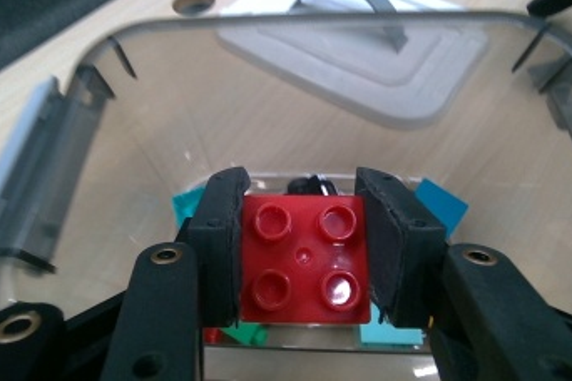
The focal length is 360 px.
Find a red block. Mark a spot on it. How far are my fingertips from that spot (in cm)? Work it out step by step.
Where the fingertips would meet: at (300, 204), depth: about 11.4 cm
Red block: at (305, 251), depth: about 9.3 cm
Ahead = object depth - fingertip depth = 9.3 - 11.4 = -2.1 cm
Right of the fingertips: about 0.0 cm
Down from the fingertips: about 1.1 cm
Straight-line distance = sqrt(ahead^2 + right^2 + down^2) = sqrt((-2.1)^2 + 0.0^2 + 1.1^2) = 2.4 cm
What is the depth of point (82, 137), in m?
0.170
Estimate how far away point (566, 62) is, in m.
0.163
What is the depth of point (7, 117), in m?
0.340
